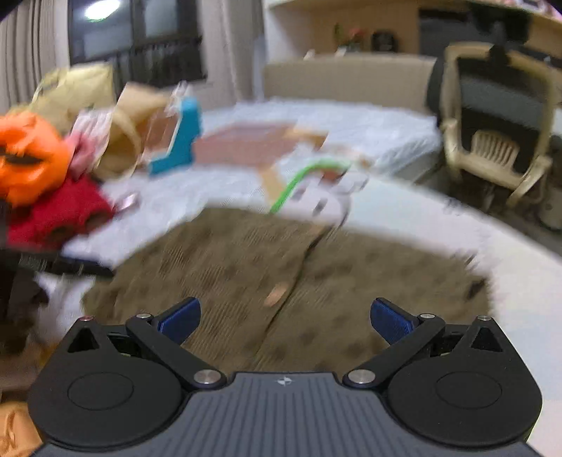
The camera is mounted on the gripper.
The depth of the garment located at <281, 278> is 20.0 centimeters.
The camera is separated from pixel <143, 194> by 52.2 centimeters.
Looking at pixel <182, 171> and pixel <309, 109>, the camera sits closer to pixel <182, 171>.
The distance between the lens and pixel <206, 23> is 207.7 centimeters.
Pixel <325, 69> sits 150.4 centimeters from the camera.
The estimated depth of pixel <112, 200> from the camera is 51.7 centimeters.
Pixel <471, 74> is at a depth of 66.2 centimeters.
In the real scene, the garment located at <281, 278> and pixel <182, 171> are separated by 52.7 centimeters, point to point.
